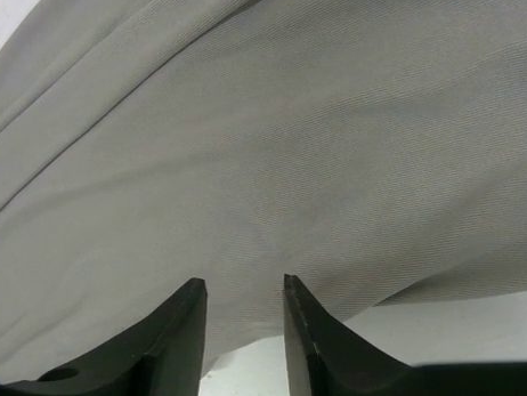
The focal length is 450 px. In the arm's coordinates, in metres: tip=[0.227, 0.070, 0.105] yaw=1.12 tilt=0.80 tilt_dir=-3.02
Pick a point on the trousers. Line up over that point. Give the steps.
Trousers: pixel (349, 122)
Spot straight below the gripper: (332, 233)
Offset right in the picture ≈ 0.008 m
Offset up in the picture ≈ 0.052 m
Picture right, in the arm's axes = (cos(yaw), sin(yaw)) = (cos(1.12), sin(1.12)) = (0.436, 0.900)
Picture up, in the arm's axes = (-sin(yaw), cos(yaw)) = (-0.900, 0.436)
Move = offset right × picture right + offset up × picture up = 0.008 × (0.436, 0.900) + 0.052 × (-0.900, 0.436) = (-0.043, 0.030) m
Target = tip + move = (0.227, 0.070) + (-0.043, 0.030) = (0.184, 0.100) m
Distance to move = √((-0.043)² + 0.030²) = 0.052 m
Lined up already (within 0.02 m)? 0.052 ≥ 0.02, so no
